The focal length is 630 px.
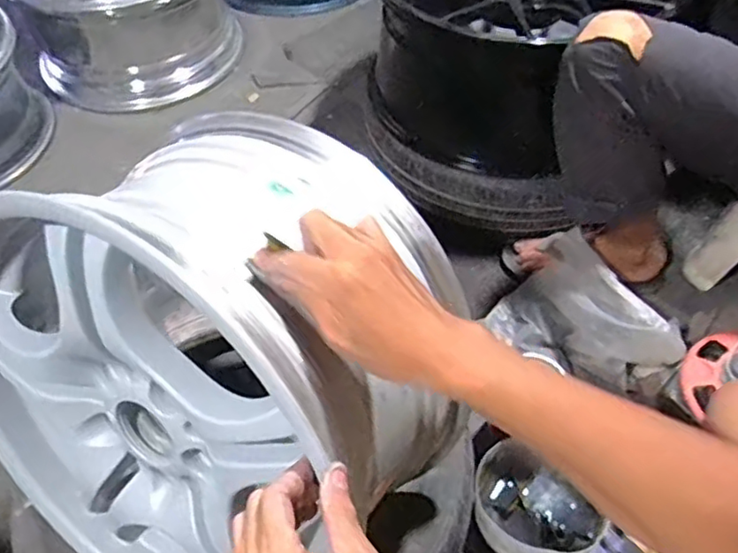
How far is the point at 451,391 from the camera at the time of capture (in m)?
0.41

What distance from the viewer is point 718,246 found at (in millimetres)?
1030

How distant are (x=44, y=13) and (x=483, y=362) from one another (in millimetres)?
1262

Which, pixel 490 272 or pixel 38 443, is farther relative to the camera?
pixel 490 272

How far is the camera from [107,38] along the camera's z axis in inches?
52.66

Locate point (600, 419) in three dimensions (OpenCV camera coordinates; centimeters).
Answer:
(14.1, 8.7, 38.8)

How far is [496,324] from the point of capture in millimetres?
983

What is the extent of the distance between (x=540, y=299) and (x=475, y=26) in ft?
1.32

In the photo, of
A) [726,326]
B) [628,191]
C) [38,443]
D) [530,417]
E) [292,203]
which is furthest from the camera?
[726,326]

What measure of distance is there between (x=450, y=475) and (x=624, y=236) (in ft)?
1.69

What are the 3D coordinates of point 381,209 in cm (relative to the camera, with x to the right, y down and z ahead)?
(1.0, -5.8, 55.9)

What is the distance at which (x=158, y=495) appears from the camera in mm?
591

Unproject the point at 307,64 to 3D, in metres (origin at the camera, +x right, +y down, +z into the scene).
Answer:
(-0.143, -0.482, 1.470)

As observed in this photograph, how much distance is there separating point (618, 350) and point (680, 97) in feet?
1.11

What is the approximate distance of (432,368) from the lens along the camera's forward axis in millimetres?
409

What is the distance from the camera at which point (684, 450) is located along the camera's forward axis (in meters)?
0.38

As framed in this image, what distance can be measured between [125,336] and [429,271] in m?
0.26

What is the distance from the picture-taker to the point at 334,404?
1.446ft

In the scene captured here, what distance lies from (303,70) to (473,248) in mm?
596

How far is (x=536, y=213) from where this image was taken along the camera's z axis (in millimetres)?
1071

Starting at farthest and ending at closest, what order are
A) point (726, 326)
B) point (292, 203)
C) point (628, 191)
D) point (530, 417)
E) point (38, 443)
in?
point (726, 326)
point (628, 191)
point (38, 443)
point (292, 203)
point (530, 417)

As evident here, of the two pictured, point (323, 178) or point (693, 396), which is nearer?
point (323, 178)

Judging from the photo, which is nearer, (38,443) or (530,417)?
(530,417)
